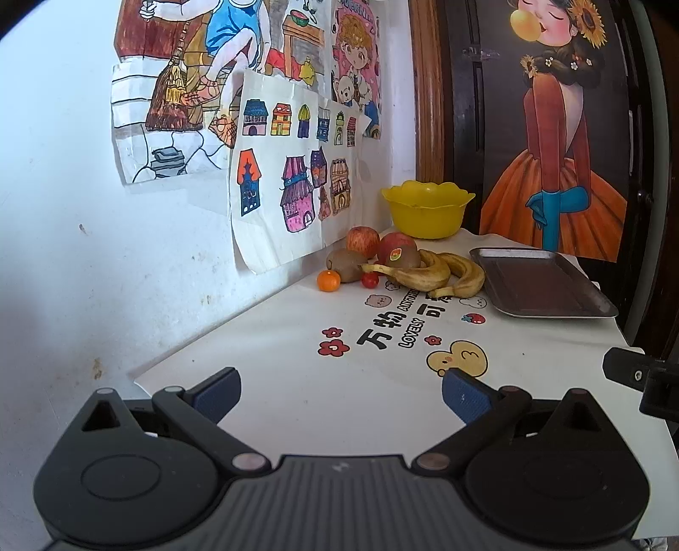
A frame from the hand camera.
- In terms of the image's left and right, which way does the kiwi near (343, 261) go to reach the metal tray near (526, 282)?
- Right.
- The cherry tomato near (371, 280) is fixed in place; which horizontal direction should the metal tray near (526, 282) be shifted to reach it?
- Left.
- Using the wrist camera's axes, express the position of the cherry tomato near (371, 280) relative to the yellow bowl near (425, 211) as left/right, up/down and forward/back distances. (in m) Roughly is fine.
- 0.13 m to the left, 0.16 m down, 0.18 m back.
